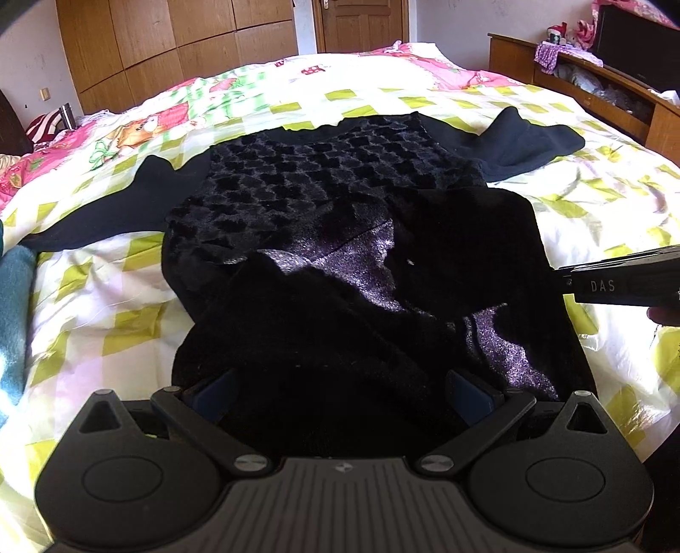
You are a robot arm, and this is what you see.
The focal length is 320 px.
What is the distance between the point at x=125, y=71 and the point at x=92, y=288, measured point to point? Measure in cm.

229.1 cm.

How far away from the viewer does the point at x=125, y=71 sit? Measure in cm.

137.9 cm.

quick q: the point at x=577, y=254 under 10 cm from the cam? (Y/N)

N.

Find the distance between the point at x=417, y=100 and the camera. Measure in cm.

47.6 cm.

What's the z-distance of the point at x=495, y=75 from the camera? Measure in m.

0.630 m.

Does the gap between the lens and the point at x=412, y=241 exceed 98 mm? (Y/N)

Y.

